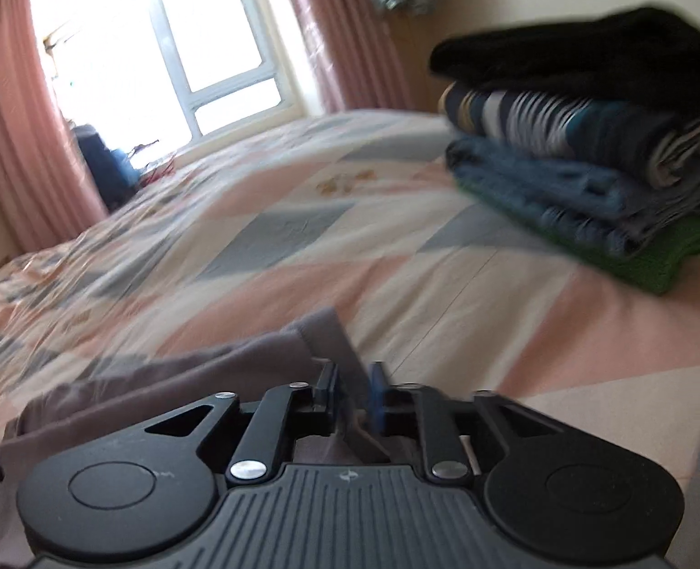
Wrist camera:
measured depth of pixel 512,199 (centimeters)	27.7
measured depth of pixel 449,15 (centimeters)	133.2
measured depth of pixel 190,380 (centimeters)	16.0
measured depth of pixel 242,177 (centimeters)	54.1
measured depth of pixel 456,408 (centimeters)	8.3
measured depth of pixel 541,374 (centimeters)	16.2
